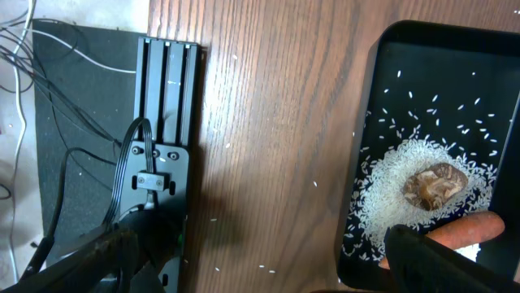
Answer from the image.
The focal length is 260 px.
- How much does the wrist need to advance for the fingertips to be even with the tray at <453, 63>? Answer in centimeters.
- 21.0 cm
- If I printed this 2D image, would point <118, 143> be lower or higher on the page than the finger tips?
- higher
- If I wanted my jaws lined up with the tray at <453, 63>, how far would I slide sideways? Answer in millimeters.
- right: 198 mm
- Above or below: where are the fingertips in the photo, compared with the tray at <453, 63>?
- below
